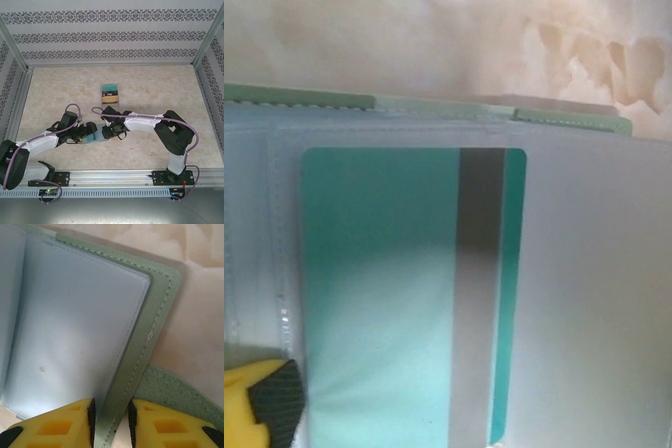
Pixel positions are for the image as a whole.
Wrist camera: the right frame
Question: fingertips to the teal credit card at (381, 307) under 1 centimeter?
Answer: no

